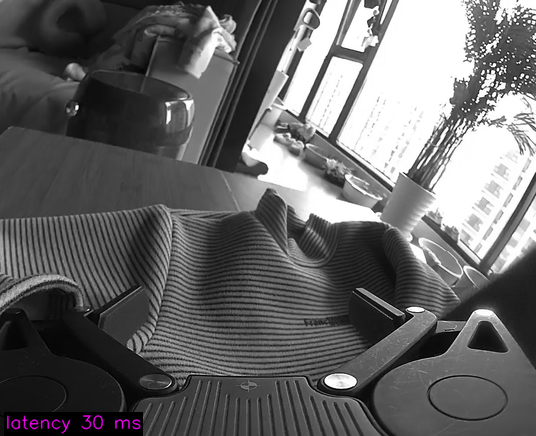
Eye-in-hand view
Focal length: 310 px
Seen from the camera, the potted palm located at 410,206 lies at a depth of 182.9cm.
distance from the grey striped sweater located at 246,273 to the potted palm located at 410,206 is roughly 186.7cm
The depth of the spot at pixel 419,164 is 187.9cm.
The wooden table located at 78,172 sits 24.6cm from the camera.
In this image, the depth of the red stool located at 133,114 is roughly 47.3cm.
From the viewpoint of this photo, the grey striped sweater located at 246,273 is 19.9cm away.
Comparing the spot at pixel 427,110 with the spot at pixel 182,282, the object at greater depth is the spot at pixel 427,110.
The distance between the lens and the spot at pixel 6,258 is 13.6cm.
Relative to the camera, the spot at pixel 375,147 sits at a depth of 272.1cm.
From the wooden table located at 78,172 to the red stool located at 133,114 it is 27.0cm.
